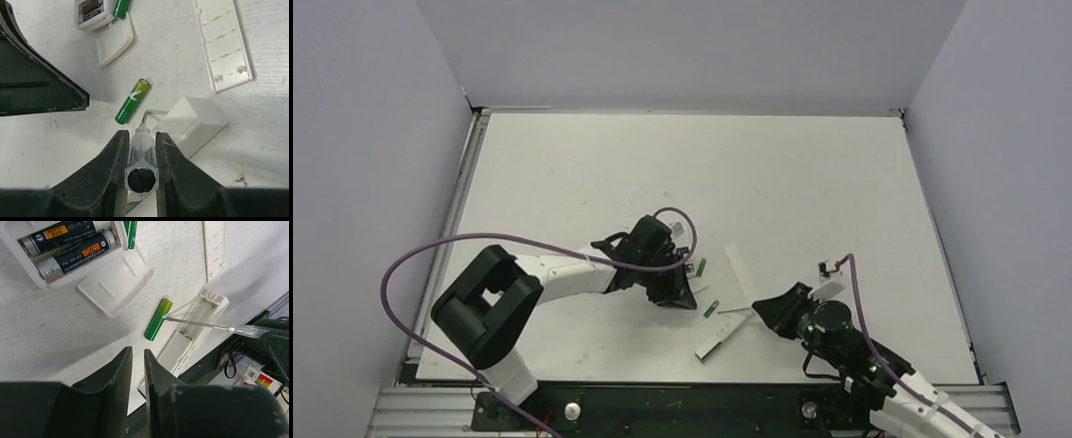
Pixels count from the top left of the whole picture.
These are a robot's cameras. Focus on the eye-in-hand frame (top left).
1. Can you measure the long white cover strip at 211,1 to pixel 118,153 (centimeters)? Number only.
14
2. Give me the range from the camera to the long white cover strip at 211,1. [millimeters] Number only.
203
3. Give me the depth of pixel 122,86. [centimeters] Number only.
27
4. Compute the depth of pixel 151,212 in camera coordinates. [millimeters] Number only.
236
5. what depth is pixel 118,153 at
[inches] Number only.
4
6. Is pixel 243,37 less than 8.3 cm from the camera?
no
